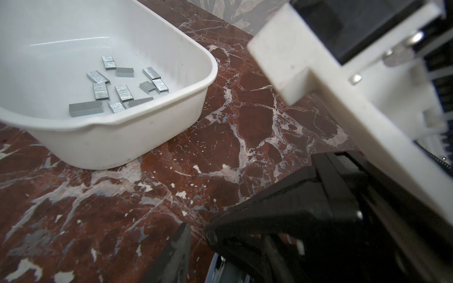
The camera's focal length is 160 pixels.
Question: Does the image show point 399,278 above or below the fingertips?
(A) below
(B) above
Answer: A

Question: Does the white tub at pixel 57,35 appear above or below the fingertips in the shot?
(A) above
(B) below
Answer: A

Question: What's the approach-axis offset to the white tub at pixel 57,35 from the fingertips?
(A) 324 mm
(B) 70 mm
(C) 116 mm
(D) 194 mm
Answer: D

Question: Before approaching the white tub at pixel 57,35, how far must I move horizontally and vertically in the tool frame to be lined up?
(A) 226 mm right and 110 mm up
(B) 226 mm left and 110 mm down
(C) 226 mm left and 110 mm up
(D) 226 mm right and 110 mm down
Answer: C

